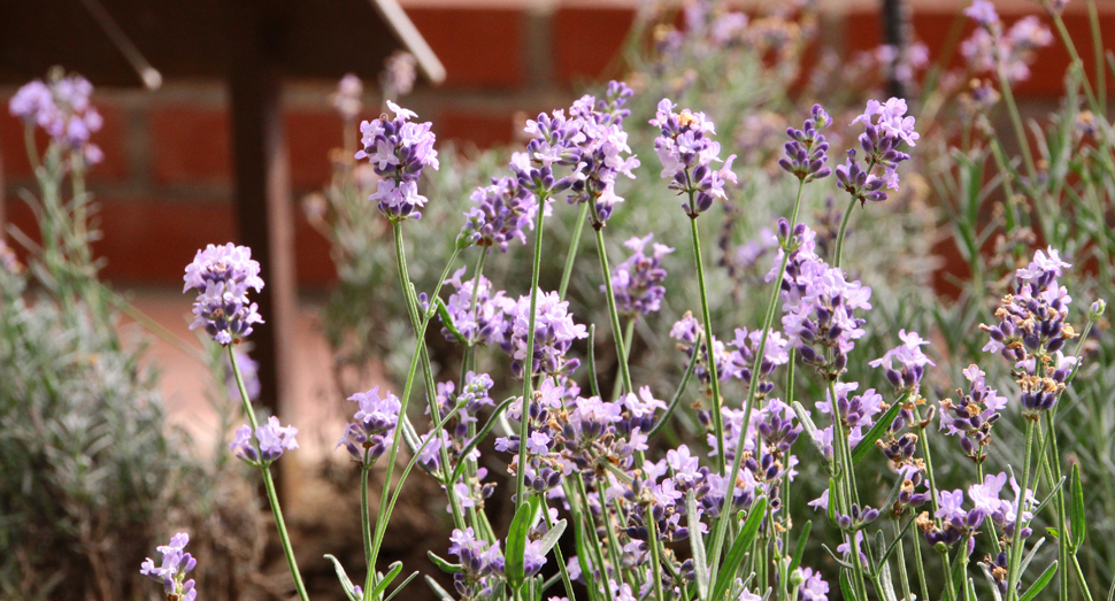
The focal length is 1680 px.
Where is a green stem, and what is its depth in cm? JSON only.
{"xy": [755, 376], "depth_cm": 49.0}
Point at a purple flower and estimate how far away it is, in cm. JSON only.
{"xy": [822, 310], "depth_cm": 47.7}
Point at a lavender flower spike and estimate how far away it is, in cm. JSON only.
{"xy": [398, 161], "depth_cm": 49.0}
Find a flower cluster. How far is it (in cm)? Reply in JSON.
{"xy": [1036, 331], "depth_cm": 49.4}
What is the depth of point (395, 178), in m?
0.493
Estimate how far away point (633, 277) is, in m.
0.588
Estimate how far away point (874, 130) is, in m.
0.491
